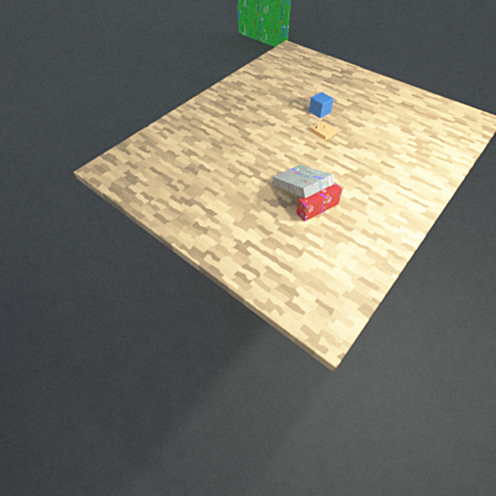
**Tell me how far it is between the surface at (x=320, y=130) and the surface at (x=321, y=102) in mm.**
Approx. 108 mm

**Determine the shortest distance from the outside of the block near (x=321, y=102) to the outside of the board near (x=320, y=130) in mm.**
Approx. 36 mm

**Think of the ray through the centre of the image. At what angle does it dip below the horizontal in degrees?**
Approx. 55°

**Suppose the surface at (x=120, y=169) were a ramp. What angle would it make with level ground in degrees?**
Approx. 0°

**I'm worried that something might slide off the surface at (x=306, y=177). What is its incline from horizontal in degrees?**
Approx. 26°

